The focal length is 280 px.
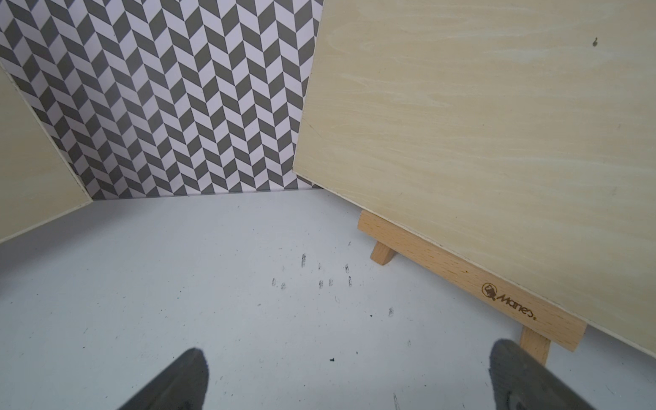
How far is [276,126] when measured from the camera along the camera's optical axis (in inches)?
18.43

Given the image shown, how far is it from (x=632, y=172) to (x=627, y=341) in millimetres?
98

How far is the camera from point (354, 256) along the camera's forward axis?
0.32m

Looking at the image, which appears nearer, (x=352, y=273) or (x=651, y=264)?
(x=651, y=264)

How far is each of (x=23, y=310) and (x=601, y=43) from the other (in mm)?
518

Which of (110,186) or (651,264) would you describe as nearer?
(651,264)

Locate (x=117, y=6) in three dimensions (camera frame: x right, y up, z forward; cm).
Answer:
(-28.8, 25.3, 37.3)

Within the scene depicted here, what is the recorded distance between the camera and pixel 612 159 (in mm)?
179

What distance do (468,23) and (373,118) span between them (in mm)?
109

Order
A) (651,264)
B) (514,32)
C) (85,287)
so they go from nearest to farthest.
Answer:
(651,264)
(514,32)
(85,287)

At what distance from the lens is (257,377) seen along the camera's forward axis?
0.22m

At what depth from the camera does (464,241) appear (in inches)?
9.63

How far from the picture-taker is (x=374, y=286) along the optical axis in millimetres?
288

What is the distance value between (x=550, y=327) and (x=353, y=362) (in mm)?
144

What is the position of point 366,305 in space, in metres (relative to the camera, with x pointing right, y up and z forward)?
(0.036, -0.088, 0.270)

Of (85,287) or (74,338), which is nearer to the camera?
(74,338)

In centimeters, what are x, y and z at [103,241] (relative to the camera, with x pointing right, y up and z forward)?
(-29.4, -4.4, 36.4)

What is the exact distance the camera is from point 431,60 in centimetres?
24.8

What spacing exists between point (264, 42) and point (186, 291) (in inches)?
13.04

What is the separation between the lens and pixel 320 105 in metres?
0.35

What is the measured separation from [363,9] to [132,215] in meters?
0.40

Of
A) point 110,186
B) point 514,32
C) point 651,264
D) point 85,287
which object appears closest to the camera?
point 651,264

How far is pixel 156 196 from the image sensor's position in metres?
0.50
